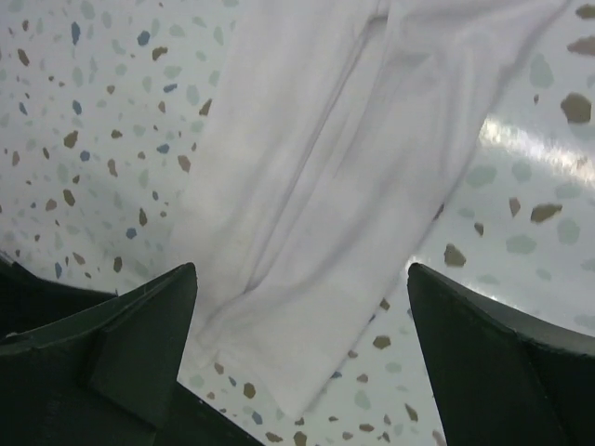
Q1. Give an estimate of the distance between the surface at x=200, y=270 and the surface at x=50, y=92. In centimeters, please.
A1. approx 26.1 cm

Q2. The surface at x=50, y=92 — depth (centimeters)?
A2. 39.7 cm, roughly.

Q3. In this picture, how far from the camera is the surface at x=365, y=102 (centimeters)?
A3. Somewhere near 28.4 cm.

